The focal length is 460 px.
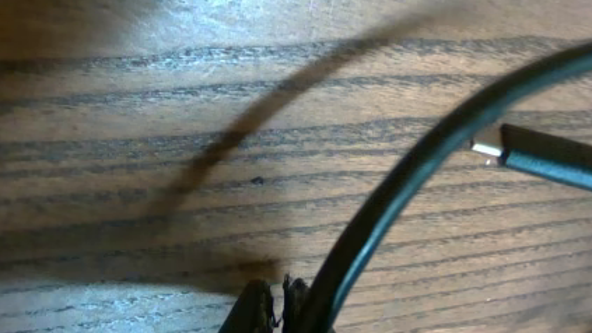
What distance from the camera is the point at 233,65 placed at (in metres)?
0.08

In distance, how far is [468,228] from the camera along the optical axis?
0.402ft

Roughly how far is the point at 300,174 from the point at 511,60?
0.181 feet

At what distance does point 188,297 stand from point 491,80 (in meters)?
0.08

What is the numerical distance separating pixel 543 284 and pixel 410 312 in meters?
0.05

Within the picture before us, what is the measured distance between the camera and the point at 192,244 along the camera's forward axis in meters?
0.09

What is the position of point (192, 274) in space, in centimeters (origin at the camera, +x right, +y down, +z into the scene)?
(-2.1, 2.2, 9.4)

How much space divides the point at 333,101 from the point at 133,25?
0.04 m

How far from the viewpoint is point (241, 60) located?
3.07 inches

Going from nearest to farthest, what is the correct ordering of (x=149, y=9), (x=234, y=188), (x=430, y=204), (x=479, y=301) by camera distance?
(x=149, y=9) → (x=234, y=188) → (x=430, y=204) → (x=479, y=301)

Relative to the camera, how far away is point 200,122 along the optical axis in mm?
80

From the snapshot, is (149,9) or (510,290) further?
(510,290)

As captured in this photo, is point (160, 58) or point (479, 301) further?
point (479, 301)

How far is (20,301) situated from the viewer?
82mm

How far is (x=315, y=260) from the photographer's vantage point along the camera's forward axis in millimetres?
106

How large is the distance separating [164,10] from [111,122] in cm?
2.0

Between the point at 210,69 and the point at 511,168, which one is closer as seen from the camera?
the point at 210,69

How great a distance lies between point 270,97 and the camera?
83 mm

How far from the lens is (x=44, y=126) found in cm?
7.0

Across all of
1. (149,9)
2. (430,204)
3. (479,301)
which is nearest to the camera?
(149,9)

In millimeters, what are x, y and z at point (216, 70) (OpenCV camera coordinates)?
(-14, -16, 77)

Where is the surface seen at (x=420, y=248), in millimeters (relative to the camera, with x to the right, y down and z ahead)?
(32, 21, 118)
